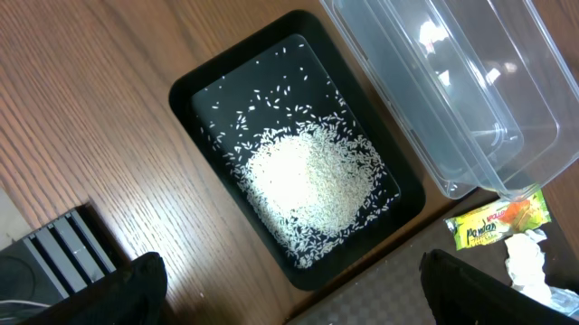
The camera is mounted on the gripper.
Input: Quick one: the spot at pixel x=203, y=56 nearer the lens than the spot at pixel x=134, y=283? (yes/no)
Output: No
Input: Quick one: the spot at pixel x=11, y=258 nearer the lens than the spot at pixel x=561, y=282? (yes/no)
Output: Yes
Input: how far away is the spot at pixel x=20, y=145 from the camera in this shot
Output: Around 313 mm
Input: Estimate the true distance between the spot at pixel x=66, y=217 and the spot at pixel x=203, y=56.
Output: Around 226 mm
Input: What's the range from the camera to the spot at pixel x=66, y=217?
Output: Around 303 mm
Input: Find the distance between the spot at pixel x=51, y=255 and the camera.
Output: Around 301 mm
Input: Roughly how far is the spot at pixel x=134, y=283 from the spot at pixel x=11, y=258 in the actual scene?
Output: Around 341 mm
